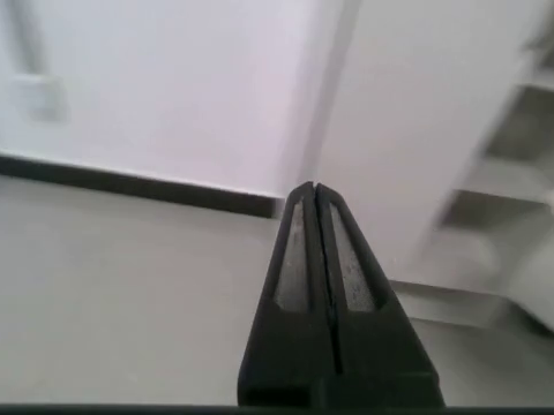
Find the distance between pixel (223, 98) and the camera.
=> 894 mm
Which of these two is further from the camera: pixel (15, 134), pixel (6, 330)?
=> pixel (15, 134)
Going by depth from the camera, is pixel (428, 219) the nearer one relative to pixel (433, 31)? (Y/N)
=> N
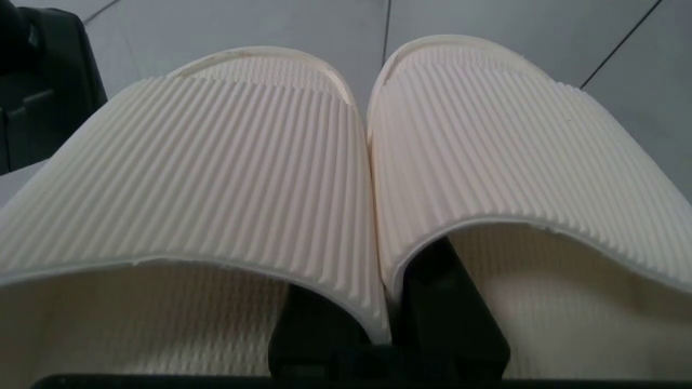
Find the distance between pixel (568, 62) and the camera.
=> 282 mm
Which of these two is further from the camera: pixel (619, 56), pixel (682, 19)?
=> pixel (619, 56)
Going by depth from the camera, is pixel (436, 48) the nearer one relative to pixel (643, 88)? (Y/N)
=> Y
